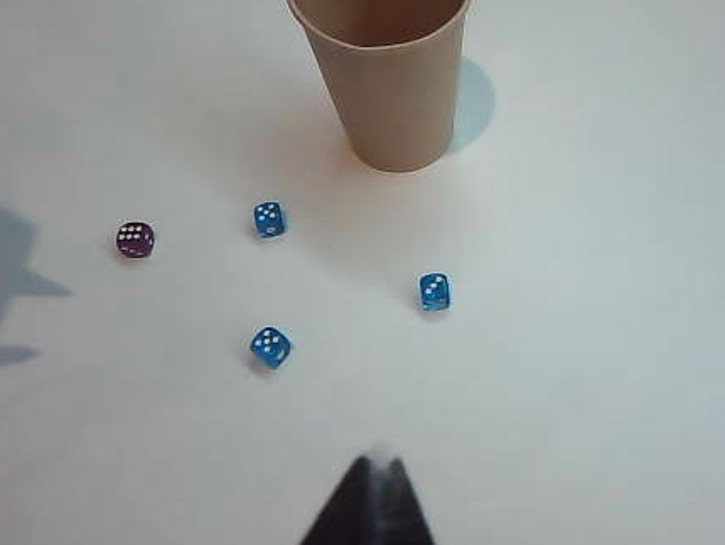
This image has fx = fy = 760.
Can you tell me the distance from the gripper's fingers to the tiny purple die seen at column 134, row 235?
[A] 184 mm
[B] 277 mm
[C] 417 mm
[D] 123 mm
[B]

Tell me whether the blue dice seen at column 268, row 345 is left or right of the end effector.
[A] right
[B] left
[B]

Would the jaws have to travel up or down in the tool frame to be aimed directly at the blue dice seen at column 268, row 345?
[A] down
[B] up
[A]

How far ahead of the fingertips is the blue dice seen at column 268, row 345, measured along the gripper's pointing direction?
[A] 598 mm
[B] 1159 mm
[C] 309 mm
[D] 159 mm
[D]

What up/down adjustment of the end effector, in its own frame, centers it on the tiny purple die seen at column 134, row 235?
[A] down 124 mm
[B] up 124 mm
[A]

